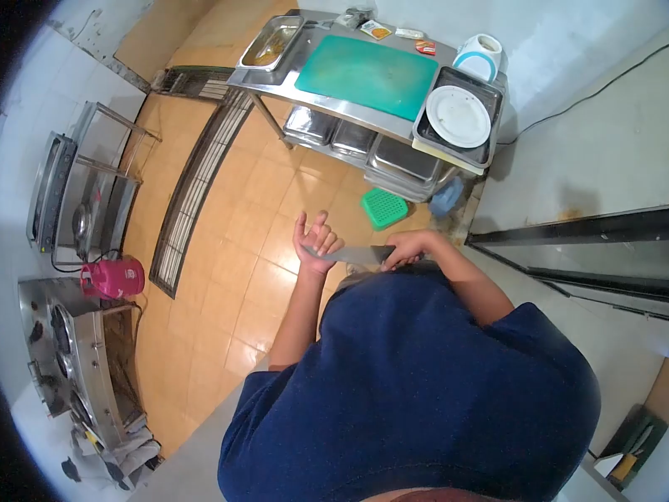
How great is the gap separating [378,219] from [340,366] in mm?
1161

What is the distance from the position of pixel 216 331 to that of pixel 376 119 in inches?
95.72

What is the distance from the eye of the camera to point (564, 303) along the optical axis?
3.829ft

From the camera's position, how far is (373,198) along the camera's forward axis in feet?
4.41

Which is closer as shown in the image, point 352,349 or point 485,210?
point 352,349

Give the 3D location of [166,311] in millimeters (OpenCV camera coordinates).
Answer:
(-1276, 441, 1591)

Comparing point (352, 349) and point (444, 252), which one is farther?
point (444, 252)

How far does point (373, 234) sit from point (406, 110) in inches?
32.90

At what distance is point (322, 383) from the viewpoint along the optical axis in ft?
0.84

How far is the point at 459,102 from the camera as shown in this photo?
65.3 centimetres

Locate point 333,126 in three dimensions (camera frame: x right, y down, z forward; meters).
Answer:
(-0.021, -0.661, 1.257)

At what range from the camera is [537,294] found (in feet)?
4.25

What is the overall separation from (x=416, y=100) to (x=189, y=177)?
1.59 metres

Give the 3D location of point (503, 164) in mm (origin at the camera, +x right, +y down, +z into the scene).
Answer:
(881, -466, 1093)

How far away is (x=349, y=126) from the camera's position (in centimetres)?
124.2

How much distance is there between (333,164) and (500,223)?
3.232ft

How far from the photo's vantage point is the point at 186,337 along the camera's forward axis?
163.5cm

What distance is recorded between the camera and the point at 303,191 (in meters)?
1.51

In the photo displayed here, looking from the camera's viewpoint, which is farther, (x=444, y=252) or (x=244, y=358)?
(x=244, y=358)

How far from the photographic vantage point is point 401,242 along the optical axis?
555 mm

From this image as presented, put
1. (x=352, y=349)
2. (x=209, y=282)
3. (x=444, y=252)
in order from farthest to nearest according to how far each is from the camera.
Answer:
(x=209, y=282) > (x=444, y=252) > (x=352, y=349)

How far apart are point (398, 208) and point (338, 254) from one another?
885 mm

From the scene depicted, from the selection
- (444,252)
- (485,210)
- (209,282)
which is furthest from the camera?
(209,282)
